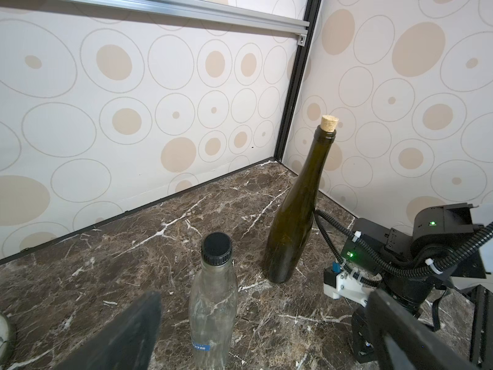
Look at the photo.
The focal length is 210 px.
**Question:** sideways offset the natural cork @ (329, 121) vs gripper
(in inches)
**Answer:** 4 to the right

**Question:** how much to move the arm left or right and up or down so it lines up with the blue label @ (204, 347)
(in inches)
**Answer:** 3 to the left, then 8 down

**Question:** If I wanted my jaws lined up with the bottle @ (214, 287), how far would I slide sideways in inches?
**Answer:** 2 to the left

**Question:** Report the distance the blue label @ (204, 347) lies ahead of the fingertips along the gripper's heading. (in inches)
**Answer:** 3

**Question:** Approach-axis distance from fingertips to the bottle @ (214, 287), please. (in inches)
**Answer:** 3

**Question:** how far do I still have to push forward to be even with the natural cork @ (329, 121)
(in inches)
**Answer:** 9

